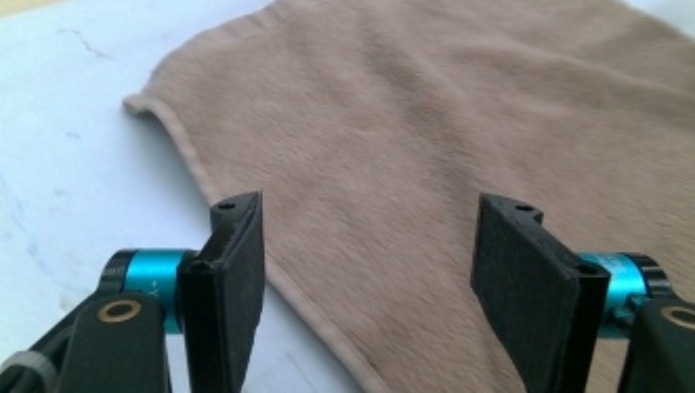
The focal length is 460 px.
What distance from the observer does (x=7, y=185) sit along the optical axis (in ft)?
0.63

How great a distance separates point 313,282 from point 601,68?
247 mm

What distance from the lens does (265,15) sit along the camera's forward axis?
11.63 inches

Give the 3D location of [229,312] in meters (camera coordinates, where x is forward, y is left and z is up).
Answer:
(0.074, 0.019, -0.019)

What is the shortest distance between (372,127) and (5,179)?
6.89 inches

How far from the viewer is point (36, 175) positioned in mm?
198

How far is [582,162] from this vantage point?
0.25 m

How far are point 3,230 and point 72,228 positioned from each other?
2.7cm

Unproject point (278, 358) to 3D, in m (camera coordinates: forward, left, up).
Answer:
(0.164, 0.025, -0.059)

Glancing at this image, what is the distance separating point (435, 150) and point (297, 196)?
7.9 centimetres

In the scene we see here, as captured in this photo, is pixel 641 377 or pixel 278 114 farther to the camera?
pixel 278 114

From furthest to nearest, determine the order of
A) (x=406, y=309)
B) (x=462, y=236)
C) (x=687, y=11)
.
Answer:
(x=687, y=11) > (x=462, y=236) > (x=406, y=309)

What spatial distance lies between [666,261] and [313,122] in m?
0.18

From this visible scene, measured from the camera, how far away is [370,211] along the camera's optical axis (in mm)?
210

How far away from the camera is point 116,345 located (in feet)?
0.19

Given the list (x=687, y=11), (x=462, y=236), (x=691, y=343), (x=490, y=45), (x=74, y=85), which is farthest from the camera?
(x=687, y=11)

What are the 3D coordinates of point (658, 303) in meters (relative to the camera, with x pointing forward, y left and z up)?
(0.071, -0.047, -0.016)

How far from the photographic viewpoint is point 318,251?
193 millimetres

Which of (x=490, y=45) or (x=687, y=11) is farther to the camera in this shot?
(x=687, y=11)

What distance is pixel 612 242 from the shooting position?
0.22m

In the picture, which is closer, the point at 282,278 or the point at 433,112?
the point at 282,278

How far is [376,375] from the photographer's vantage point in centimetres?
16.5

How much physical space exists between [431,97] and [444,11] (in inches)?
3.81
